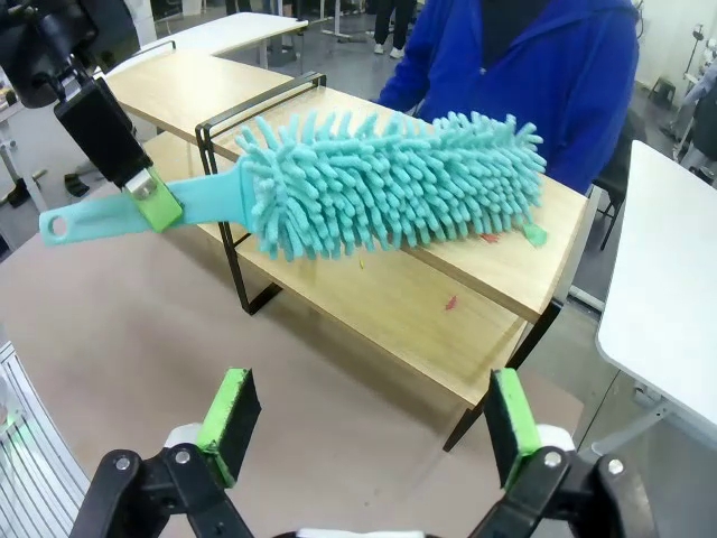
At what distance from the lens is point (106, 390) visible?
56.8 centimetres

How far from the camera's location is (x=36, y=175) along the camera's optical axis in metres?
2.17

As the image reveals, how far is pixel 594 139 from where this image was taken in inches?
20.85

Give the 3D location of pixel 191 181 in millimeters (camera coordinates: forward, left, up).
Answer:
(245, 111, 63)

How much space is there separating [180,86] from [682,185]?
5.268 feet

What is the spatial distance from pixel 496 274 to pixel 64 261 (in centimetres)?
88.0

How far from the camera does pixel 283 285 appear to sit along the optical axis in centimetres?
53.8

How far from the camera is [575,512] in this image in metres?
0.08

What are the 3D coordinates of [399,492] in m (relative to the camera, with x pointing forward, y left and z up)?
(0.508, -0.055, -0.299)

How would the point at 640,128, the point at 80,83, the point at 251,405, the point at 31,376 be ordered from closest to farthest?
the point at 251,405
the point at 80,83
the point at 31,376
the point at 640,128

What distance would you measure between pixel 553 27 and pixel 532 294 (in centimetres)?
43.4

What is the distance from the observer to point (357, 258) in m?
0.57

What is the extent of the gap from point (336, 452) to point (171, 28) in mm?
5177

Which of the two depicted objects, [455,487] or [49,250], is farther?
[49,250]

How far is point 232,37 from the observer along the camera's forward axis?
1754 millimetres

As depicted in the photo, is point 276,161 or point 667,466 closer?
point 276,161

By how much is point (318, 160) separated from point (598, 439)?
1.63 m

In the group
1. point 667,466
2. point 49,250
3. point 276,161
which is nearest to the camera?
point 276,161

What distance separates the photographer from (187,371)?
0.61 meters

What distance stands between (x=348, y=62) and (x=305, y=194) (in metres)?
3.66

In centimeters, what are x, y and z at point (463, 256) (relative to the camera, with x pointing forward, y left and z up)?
(33.4, -8.7, 1.7)

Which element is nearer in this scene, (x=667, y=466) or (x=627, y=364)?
(x=627, y=364)

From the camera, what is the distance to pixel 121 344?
0.63m
